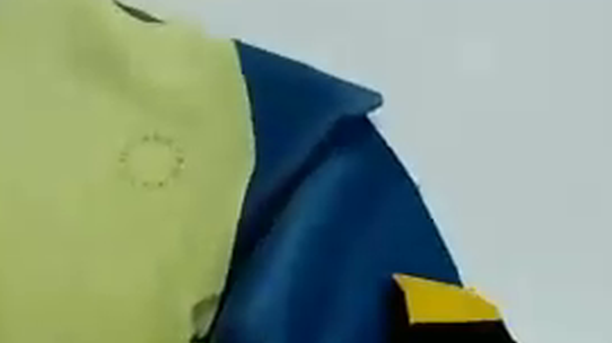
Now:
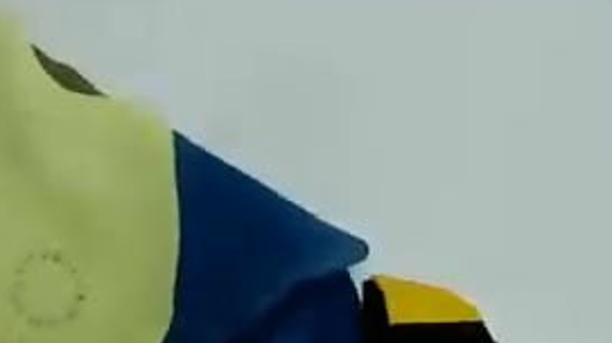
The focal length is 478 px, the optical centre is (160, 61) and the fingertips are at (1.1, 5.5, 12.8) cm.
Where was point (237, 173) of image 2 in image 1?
[282, 58]
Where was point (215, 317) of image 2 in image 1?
[286, 151]
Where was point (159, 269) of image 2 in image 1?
[239, 129]
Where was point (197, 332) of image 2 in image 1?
[275, 165]
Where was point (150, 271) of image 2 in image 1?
[232, 132]
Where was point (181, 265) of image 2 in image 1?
[255, 123]
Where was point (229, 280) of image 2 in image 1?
[292, 126]
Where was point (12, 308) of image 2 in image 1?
[124, 181]
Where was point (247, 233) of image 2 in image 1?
[298, 94]
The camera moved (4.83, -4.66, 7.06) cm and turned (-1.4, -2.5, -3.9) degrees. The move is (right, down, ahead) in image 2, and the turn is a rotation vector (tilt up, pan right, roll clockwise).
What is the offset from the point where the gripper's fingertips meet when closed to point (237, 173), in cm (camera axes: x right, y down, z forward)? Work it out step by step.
In image 1: (282, 58)
Lens distortion: small
With the camera's turn undone = (282, 58) rotated by (1.4, 2.5, 3.9) degrees = (305, 55)
Disparity in y = 55 - 173 = -118 px
Pixels from centre = 55 - 61 = -6 px
Depth = (focal length * move down - pixels from centre * move ahead) / disparity = (478 * (-4.66) - (-6) * 7.06) / (-118) = (-2227.48 - (-42.36)) / (-118) = -2185.12 / (-118) = 18.5 cm
Right of the camera: about 3.1 cm
Down from the camera: about 4.5 cm
Offset = (right, down, depth) - fingertips = (3.1, 4.5, 18.5) - (1.1, 5.5, 12.8) = (2.0, -1.0, 5.7) cm
Is that point where the fingertips would close? no
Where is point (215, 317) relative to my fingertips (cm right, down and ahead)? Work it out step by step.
In image 1: (286, 151)
Lens distortion: too large to triangulate
Depth by eye: about 14.7 cm
Right of the camera: about 1.9 cm
Down from the camera: about 8.8 cm
Offset = (right, down, depth) - fingertips = (1.9, 8.8, 14.7) - (1.1, 5.5, 12.8) = (0.8, 3.3, 1.9) cm
Is that point where the fingertips would close? no
